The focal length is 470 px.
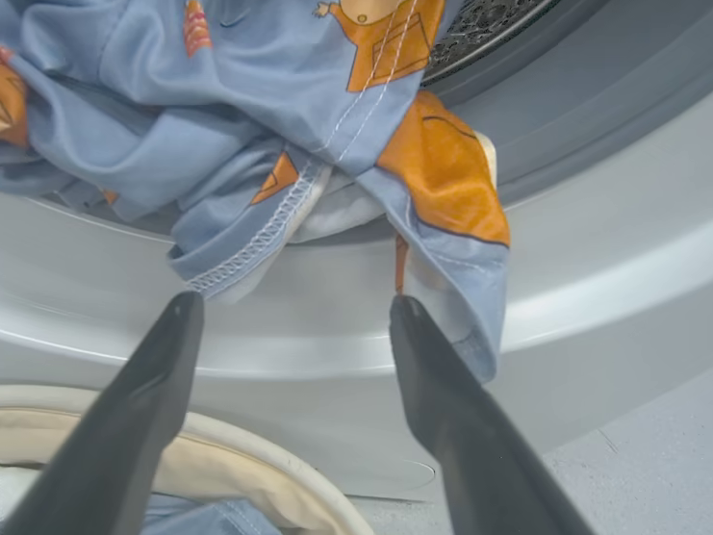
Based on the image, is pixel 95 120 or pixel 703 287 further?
pixel 703 287

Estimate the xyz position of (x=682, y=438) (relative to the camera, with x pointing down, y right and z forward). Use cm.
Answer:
(23.2, 44.1, 67.8)

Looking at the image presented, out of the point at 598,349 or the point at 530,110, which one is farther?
the point at 598,349

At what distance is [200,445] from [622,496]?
54.0 centimetres

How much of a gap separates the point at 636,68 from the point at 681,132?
0.036 meters

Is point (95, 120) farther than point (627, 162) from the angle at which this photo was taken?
No

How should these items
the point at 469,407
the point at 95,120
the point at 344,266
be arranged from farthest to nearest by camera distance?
the point at 344,266
the point at 95,120
the point at 469,407

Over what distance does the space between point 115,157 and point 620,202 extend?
0.178m

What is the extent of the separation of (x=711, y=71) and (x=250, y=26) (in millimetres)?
139

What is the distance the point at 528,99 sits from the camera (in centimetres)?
16.7

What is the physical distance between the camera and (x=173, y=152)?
12.4 cm

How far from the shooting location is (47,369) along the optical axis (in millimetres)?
209

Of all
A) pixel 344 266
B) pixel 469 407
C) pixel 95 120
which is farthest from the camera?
pixel 344 266

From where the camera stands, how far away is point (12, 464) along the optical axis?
9.37 inches

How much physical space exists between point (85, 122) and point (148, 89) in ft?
0.062

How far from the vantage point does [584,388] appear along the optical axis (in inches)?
10.89

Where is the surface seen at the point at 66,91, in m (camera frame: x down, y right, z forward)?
(-0.046, -0.076, 0.114)

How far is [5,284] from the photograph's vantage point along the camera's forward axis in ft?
0.602

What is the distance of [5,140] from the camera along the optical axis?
0.115 meters

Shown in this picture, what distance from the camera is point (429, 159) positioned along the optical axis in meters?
0.145

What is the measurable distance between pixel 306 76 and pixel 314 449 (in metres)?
0.257

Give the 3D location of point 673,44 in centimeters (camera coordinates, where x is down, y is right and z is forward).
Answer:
(-6.4, 9.1, 13.9)

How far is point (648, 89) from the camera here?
14.7 centimetres
